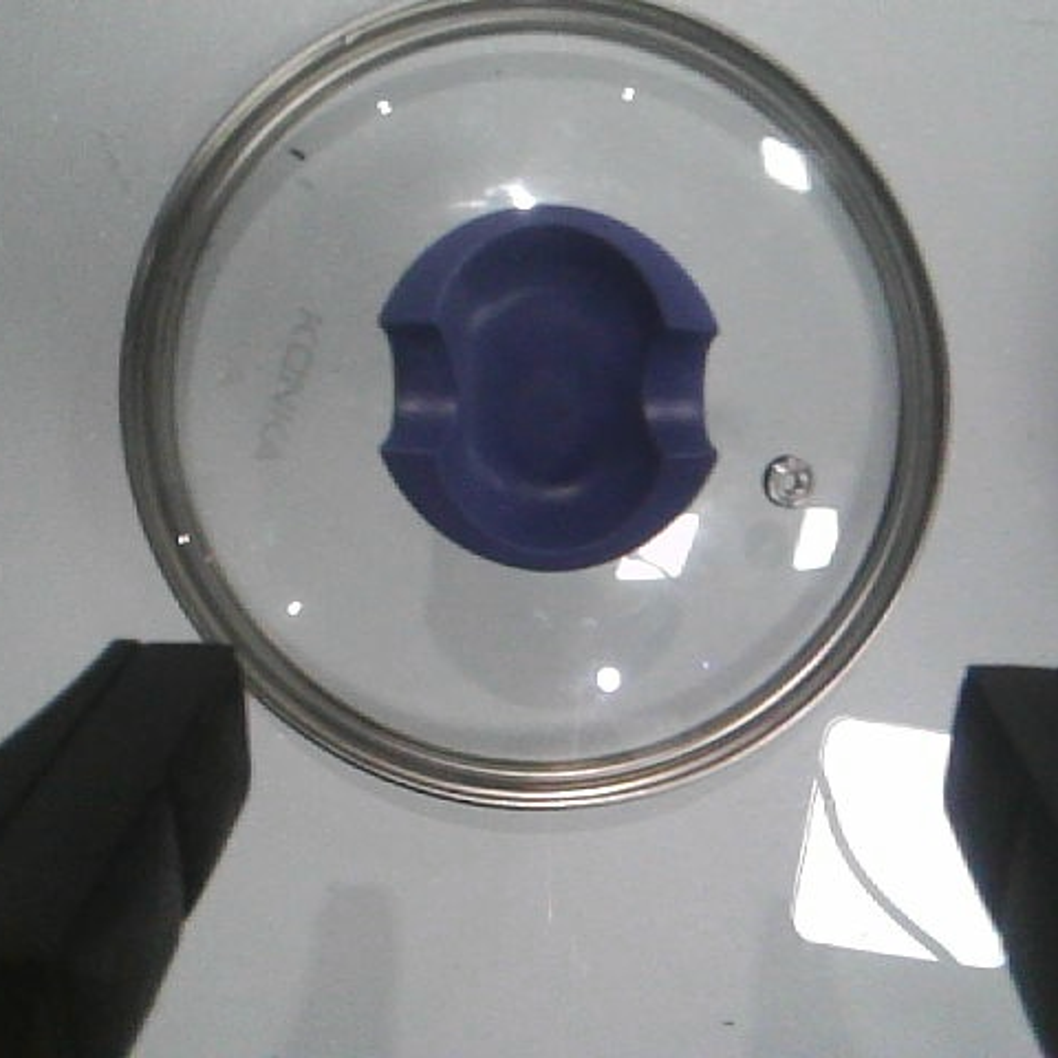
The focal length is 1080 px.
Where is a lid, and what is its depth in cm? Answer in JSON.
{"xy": [534, 397], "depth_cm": 18.8}
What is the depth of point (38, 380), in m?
0.232
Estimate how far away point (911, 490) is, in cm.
23.9
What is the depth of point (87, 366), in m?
0.232
